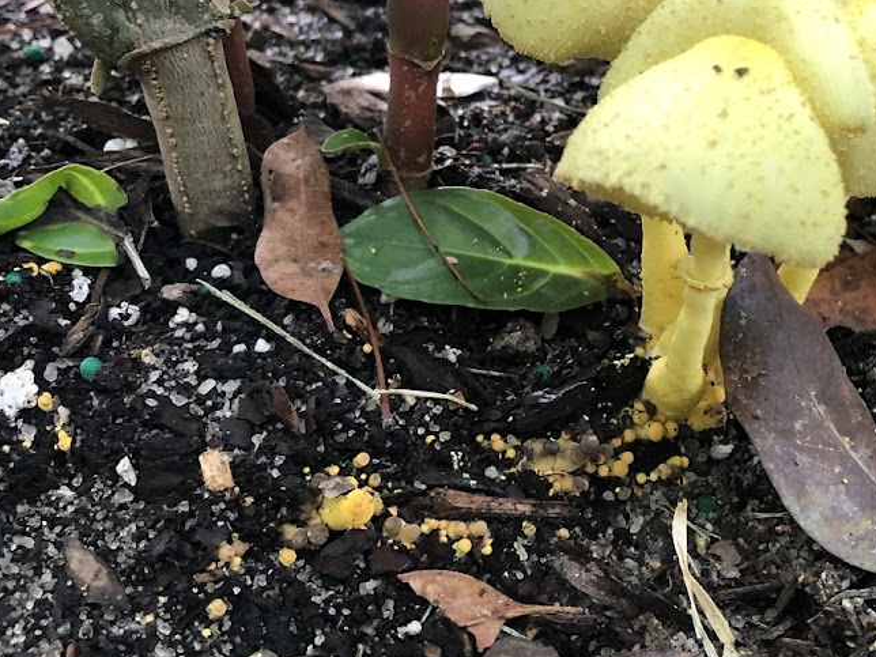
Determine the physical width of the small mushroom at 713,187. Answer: About 3.8cm, judging by the image.
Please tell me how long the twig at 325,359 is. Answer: About 5.5cm, I think.
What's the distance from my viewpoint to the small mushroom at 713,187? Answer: 20.0cm or so.
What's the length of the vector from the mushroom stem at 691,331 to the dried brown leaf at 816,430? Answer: I'd say 2.8cm.
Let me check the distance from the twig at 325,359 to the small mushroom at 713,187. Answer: About 10.1cm apart.
